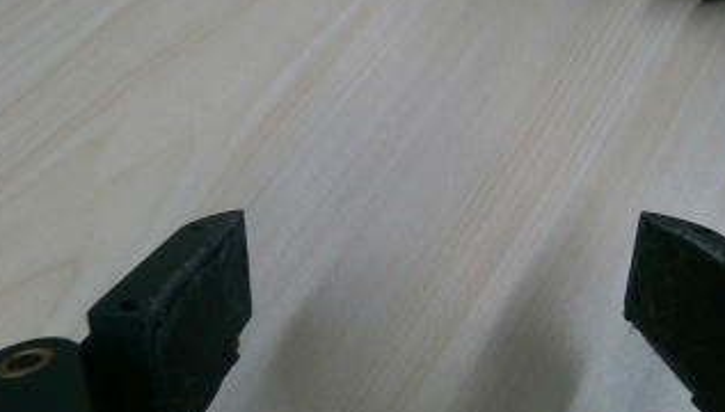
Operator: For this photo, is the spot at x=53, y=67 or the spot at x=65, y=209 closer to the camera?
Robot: the spot at x=65, y=209
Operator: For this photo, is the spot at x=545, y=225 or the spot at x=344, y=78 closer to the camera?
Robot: the spot at x=545, y=225
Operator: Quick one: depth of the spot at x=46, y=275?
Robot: 130 mm
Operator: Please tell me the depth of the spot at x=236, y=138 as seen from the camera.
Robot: 143 mm
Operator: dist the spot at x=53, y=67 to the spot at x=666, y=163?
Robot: 183 mm
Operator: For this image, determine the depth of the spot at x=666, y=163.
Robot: 130 mm
